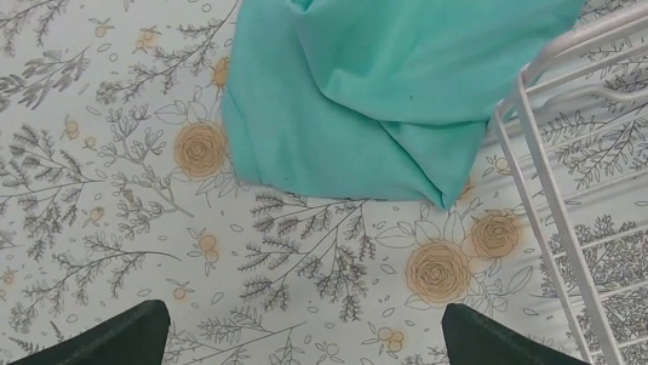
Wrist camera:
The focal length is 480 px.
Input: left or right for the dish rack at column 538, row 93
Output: Right
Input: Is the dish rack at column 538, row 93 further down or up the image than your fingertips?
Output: Up
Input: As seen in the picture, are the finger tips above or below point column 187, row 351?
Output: Above
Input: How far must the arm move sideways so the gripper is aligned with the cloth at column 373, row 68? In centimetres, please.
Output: 3.9 centimetres to the right
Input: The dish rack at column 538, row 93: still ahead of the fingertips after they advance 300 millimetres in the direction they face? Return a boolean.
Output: False
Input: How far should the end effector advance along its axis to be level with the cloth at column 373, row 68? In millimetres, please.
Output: About 185 millimetres
